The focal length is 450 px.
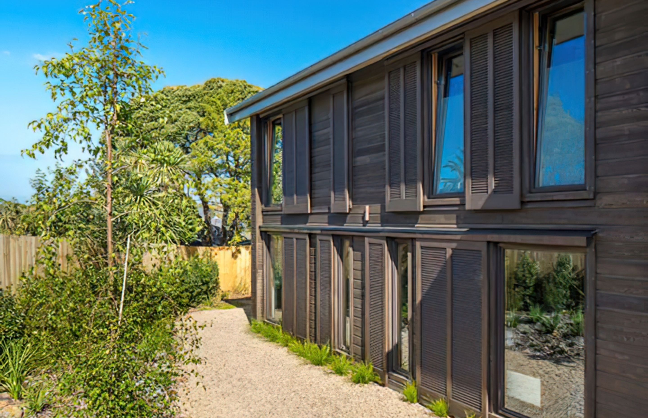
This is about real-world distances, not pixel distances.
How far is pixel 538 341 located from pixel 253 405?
3711mm

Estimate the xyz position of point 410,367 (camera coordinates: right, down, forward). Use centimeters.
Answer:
(119, 220, 631)

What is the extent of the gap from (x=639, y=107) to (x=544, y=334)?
237 centimetres

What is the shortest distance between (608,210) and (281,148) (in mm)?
6947

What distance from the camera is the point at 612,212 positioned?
4027 millimetres

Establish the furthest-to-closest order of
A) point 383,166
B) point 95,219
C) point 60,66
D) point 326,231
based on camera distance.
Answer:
point 95,219, point 326,231, point 383,166, point 60,66

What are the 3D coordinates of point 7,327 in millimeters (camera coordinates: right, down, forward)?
(-4696, 1757, 6742)

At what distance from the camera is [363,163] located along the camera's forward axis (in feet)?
23.8

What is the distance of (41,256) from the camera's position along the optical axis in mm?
8531

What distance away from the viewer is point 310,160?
28.6ft

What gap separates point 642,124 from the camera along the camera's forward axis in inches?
151

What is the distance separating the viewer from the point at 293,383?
6883mm

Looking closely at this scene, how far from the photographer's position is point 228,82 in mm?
23438

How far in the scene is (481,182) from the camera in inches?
204

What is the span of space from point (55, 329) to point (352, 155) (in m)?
4.79

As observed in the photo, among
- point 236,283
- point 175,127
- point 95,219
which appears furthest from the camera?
point 175,127

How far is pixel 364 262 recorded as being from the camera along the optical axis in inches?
286

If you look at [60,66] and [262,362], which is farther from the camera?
[262,362]

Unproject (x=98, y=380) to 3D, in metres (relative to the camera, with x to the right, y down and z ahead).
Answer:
(-2.12, 1.61, 4.28)

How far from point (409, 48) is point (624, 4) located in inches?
105

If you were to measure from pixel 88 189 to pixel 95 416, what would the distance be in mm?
2519

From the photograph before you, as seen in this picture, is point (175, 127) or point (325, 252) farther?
point (175, 127)

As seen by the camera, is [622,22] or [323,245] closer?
[622,22]
